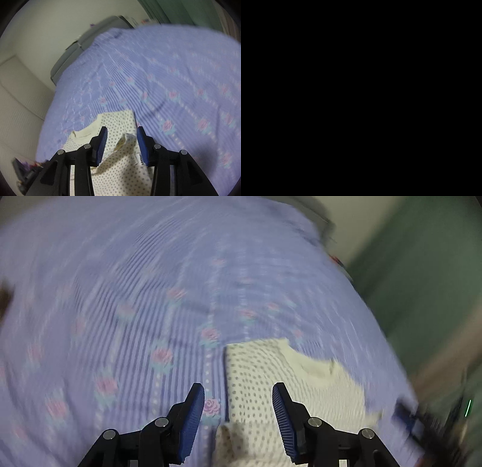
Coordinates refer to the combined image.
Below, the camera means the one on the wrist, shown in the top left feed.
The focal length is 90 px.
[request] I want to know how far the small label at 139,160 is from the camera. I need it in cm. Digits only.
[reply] 12.3
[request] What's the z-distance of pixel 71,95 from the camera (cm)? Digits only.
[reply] 50.6
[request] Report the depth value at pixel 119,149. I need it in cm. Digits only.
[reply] 14.2
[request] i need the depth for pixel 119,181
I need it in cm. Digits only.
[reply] 12.0
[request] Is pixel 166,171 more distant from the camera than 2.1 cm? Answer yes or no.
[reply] Yes.
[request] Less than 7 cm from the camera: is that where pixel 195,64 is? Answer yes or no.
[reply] No.
